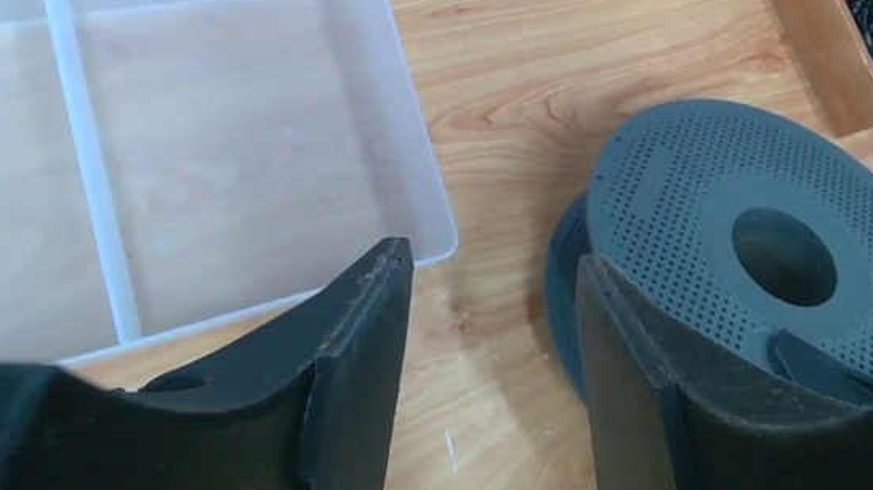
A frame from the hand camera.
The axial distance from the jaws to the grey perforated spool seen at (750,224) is 12 centimeters.
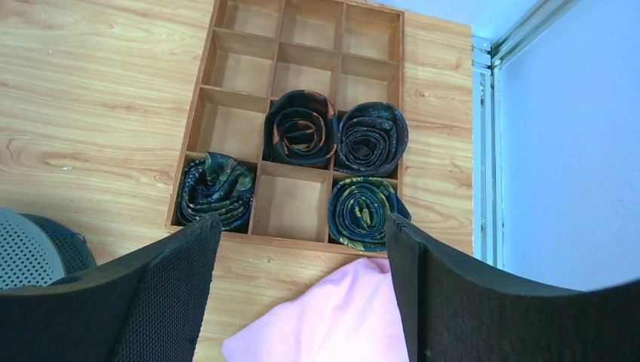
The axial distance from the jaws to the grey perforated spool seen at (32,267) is 4 centimeters.
